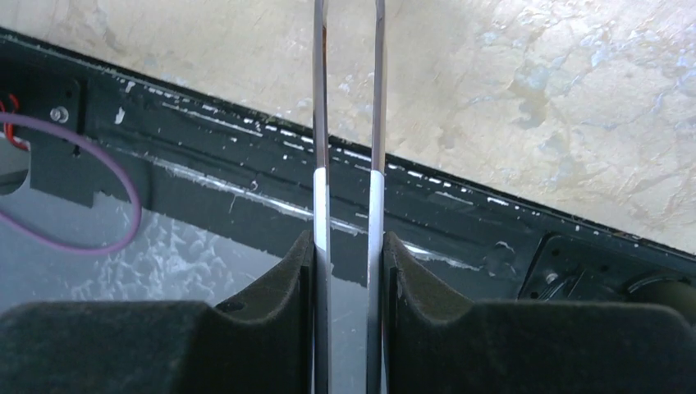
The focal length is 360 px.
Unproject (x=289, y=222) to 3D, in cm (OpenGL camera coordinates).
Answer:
(-5.7, -1.8, -31.0)

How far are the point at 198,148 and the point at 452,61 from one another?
22.2 centimetres

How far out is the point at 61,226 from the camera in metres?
0.343

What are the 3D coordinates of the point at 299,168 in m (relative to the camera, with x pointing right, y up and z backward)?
(-0.047, 0.028, -0.299)

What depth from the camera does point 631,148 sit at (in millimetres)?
265

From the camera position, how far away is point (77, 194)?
1.081 ft

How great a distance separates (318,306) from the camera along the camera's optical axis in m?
0.111

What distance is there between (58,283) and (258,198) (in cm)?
24.3

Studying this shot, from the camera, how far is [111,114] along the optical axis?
1.017 ft

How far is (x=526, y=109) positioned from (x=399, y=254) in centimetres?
21.2

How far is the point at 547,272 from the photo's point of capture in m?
0.295

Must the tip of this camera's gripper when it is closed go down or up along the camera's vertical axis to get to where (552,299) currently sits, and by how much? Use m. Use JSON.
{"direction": "down", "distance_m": 0.066}

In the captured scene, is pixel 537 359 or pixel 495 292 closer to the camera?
pixel 537 359

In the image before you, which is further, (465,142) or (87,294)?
(87,294)

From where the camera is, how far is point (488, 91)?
0.268 meters

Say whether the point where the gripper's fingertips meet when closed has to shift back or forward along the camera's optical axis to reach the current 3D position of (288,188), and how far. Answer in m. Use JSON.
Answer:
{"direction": "forward", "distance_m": 0.154}

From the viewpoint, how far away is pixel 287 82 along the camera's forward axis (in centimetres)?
28.7

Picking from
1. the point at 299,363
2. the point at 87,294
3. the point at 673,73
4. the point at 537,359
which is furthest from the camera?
the point at 87,294

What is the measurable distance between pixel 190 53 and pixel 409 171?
20.6 cm

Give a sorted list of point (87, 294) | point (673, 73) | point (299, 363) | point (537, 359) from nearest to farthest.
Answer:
point (537, 359) < point (299, 363) < point (673, 73) < point (87, 294)

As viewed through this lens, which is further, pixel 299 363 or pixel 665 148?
pixel 665 148

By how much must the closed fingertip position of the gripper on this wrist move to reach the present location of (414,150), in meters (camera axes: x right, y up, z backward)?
(0.050, 0.057, -0.138)

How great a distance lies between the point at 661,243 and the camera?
27.9 centimetres

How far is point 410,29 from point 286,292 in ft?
0.797

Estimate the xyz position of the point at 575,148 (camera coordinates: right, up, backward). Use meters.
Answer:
(0.170, 0.041, -0.270)

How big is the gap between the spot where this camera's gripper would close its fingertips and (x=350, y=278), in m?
0.173

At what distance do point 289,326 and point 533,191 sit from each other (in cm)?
26.8
